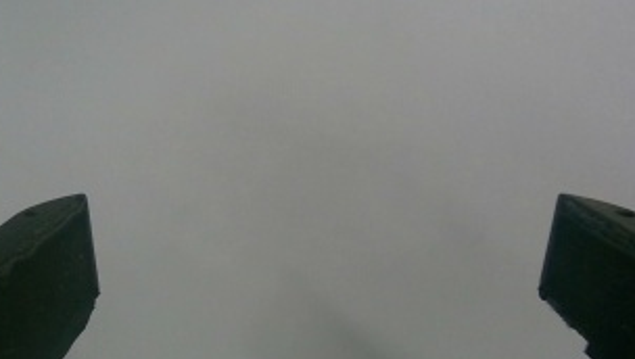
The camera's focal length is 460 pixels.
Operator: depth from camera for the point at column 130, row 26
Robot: 22.1 cm
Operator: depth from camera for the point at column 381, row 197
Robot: 17.4 cm
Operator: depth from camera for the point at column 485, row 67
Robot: 22.2 cm
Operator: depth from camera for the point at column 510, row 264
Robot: 16.2 cm
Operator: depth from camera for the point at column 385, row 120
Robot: 19.7 cm
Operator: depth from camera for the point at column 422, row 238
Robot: 16.5 cm
